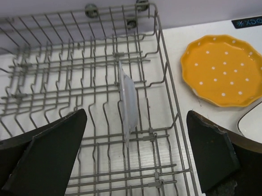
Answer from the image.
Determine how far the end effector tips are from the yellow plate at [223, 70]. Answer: 33.1 cm
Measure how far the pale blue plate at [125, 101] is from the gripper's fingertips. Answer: 9.1 cm
